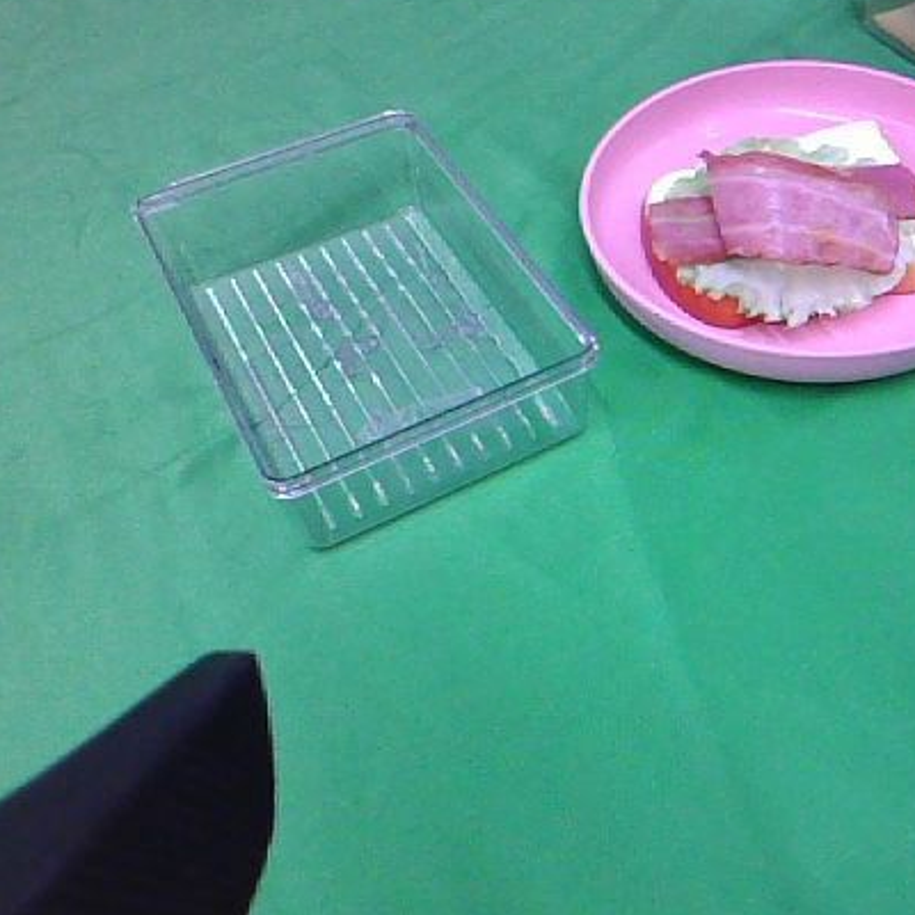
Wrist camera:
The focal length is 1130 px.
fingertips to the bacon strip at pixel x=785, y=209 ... 15 in
